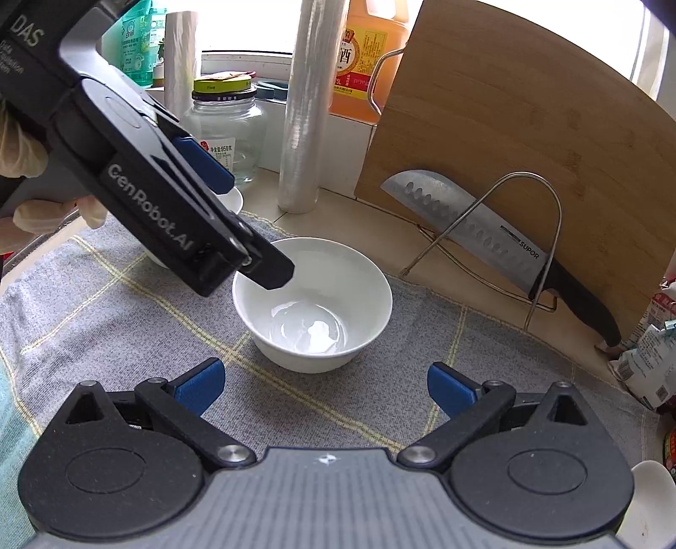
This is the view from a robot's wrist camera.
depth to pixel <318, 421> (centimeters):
19.8
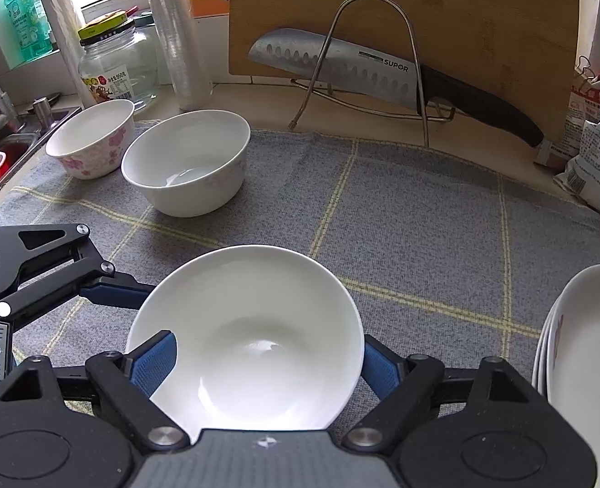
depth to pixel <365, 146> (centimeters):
31.6
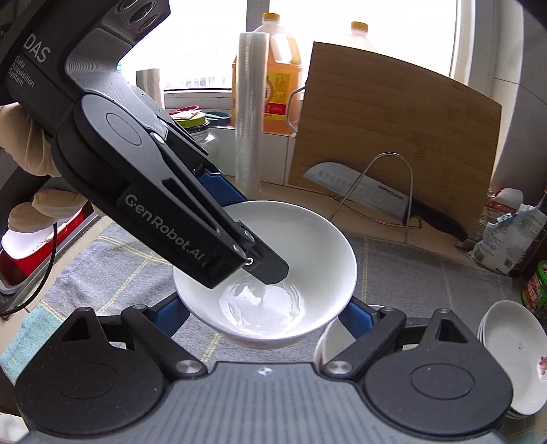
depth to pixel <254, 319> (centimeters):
14.2
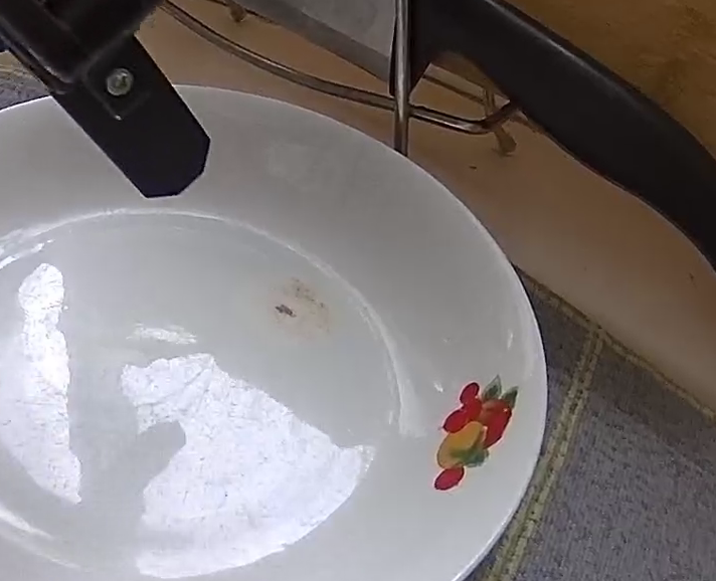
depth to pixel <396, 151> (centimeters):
23.7
